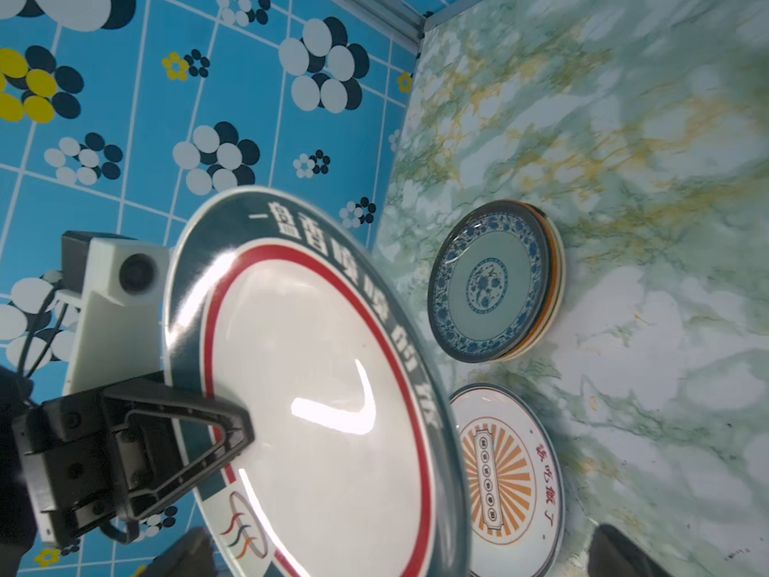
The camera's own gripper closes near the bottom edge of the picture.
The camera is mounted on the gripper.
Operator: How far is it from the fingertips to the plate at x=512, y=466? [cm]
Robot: 29.3
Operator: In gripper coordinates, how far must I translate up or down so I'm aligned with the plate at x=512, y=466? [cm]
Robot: down 17.8
